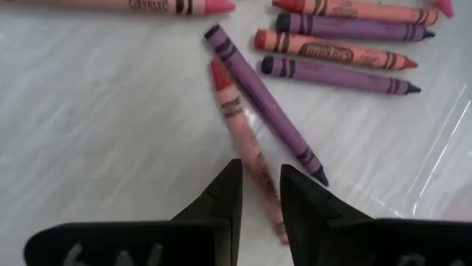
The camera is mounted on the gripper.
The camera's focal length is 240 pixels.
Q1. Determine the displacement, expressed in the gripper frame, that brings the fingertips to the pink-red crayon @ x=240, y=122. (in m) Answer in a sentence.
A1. I'd say 0.01 m to the left, 0.02 m up and 0.01 m forward.

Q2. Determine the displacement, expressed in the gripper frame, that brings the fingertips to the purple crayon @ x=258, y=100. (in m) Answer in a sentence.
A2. I'd say 0.00 m to the left, 0.03 m up and 0.01 m forward.

